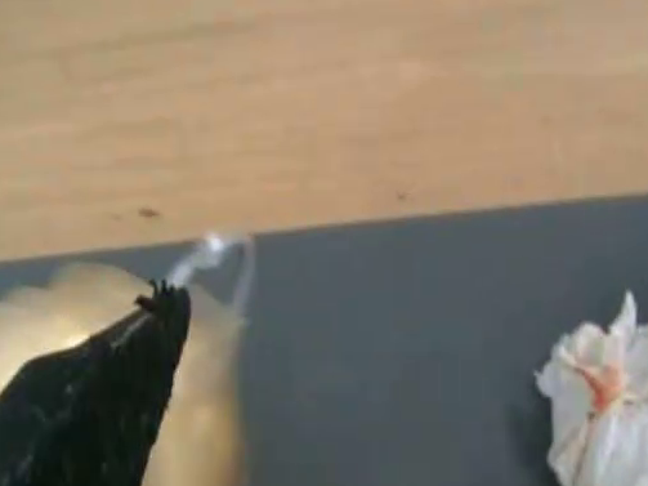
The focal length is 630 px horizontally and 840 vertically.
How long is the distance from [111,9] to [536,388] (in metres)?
0.314

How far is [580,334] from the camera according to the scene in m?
0.187

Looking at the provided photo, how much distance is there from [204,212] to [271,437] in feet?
0.333

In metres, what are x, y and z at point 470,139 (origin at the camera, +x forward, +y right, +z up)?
(0.291, 0.069, 0.036)

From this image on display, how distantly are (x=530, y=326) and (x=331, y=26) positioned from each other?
204mm

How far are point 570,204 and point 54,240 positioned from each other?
0.215 m

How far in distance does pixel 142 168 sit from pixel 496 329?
6.82 inches

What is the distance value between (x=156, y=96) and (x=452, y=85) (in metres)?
0.153

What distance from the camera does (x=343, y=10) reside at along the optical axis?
38.0cm

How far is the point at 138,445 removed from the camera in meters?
0.107

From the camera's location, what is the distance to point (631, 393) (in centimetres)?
16.6

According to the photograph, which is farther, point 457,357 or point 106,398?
point 457,357

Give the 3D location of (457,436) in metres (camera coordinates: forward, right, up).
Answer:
(0.194, 0.043, -0.046)

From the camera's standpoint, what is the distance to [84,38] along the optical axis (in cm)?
38.4

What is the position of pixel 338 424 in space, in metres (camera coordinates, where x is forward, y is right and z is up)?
(0.201, 0.005, -0.044)

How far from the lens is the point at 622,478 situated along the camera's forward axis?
155 millimetres

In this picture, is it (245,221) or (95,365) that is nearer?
(95,365)

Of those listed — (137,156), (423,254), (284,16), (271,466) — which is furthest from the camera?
(284,16)

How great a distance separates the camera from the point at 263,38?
37.0cm

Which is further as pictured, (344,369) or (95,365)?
(344,369)

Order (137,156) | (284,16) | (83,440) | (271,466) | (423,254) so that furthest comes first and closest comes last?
1. (284,16)
2. (137,156)
3. (423,254)
4. (271,466)
5. (83,440)

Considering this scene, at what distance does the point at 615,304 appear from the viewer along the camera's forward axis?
0.222 meters

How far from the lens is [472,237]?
24.6cm
